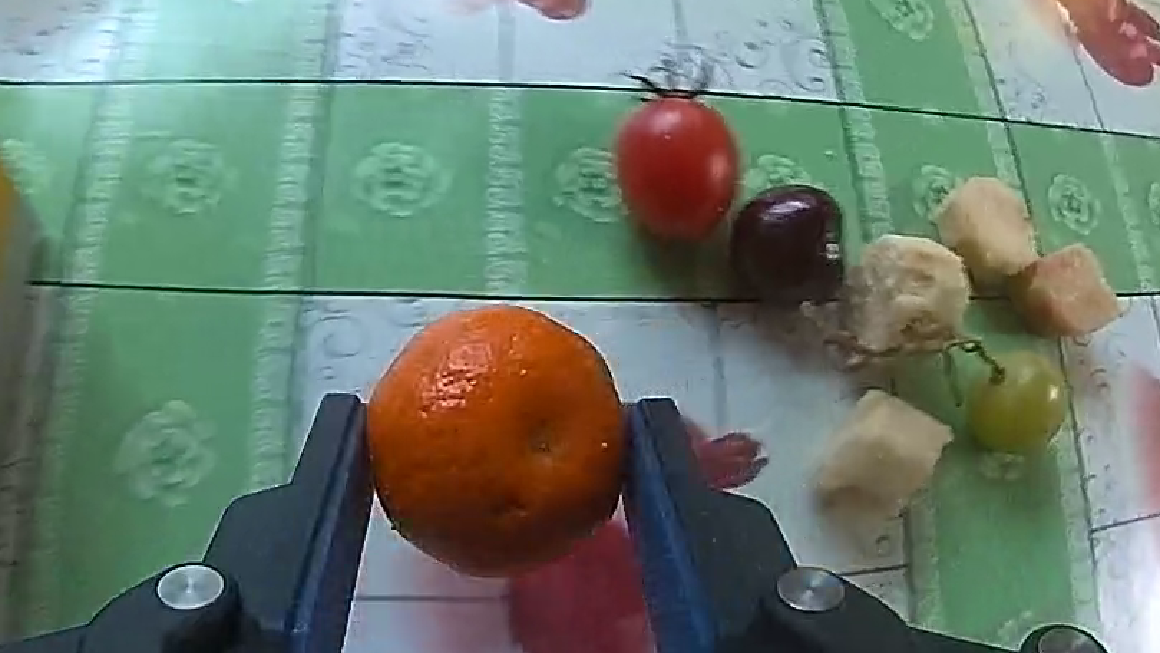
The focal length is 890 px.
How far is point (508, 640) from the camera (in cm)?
16.9
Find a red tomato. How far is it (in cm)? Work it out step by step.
Pixel: (676, 162)
Opposite edges: (676, 95), (676, 240)
Span in pixels = 240 - 95 = 145 px
Physical span: about 3.4 cm
Distance = focal length * physical span / span in pixels = 890 * 3.4 / 145 = 20.9 cm
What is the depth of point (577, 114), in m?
0.229
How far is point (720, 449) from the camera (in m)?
0.192
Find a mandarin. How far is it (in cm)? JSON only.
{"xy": [492, 421], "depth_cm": 10.4}
